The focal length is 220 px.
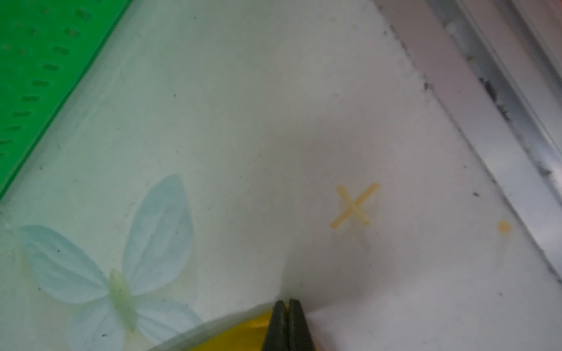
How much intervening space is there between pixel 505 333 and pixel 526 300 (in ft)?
0.048

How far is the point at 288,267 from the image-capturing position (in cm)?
9.5

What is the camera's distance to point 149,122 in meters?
0.101

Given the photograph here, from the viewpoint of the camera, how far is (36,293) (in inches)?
4.92

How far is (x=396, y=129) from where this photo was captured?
8.2 centimetres

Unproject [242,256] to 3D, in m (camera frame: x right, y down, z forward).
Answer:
(-0.017, 0.034, 0.098)

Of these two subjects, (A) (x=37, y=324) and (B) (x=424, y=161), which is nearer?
(B) (x=424, y=161)

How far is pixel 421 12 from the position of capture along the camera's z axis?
8.4cm

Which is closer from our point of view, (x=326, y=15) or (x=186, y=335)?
(x=326, y=15)

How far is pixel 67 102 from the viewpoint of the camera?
0.354 ft

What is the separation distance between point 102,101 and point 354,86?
0.364 feet

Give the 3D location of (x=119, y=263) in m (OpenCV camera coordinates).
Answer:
(-0.081, 0.041, 0.112)

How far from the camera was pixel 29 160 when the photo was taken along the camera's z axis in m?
0.116

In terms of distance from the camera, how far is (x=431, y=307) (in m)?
0.085

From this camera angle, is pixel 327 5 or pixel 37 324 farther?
pixel 37 324

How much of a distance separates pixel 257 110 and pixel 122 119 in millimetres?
63

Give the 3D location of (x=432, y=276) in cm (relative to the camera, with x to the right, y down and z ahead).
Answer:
(6.0, 3.7, 8.4)

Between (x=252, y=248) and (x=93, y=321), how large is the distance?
101 millimetres

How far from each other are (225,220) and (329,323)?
6.2cm

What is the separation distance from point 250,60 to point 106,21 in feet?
0.184

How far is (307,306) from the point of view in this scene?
9.4 centimetres
